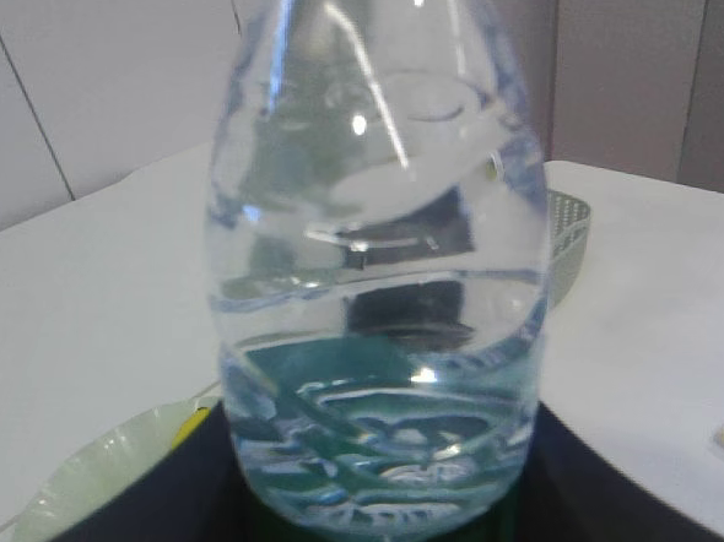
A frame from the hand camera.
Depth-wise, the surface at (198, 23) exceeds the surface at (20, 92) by 13.3 cm.
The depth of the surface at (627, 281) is 63.2 cm.
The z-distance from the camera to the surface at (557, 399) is 51.4 cm.
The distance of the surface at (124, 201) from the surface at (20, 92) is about 20.9 cm.
